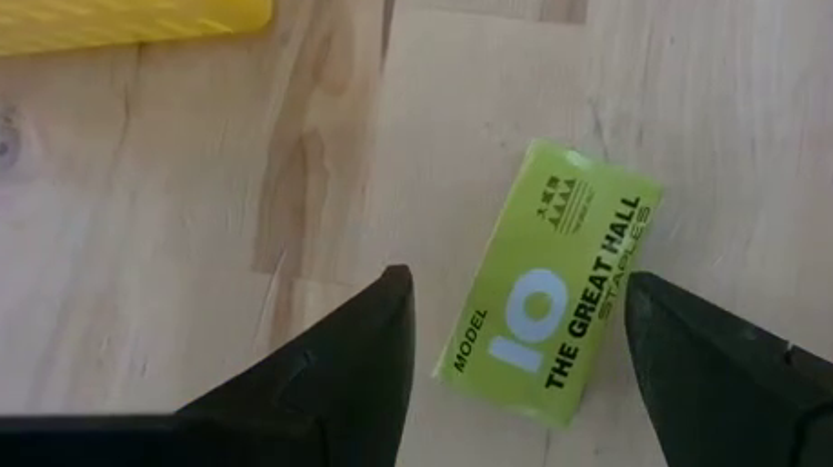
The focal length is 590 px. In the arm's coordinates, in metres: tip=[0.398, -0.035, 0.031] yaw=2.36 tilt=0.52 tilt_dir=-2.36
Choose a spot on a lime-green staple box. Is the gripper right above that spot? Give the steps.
Lime-green staple box: at (550, 306)
Where the gripper would land: (518, 295)
Offset right in the image ≈ 0.007 m
Offset up in the image ≈ -0.003 m
Image right, in the arm's axes = (cos(yaw), sin(yaw)) = (cos(2.36), sin(2.36)) = (-0.710, 0.704)
Image up, in the arm's axes = (-sin(yaw), cos(yaw)) = (-0.704, -0.710)
Move = offset right × image right + offset up × image up = 0.007 × (-0.710, 0.704) + (-0.003) × (-0.704, -0.710) = (-0.003, 0.007) m
Target = tip + move = (0.398, -0.035) + (-0.003, 0.007) = (0.395, -0.028) m
Length of the move = √((-0.003)² + 0.007²) = 0.008 m
Lined up (within 0.02 m)? 0.008 < 0.02, so yes
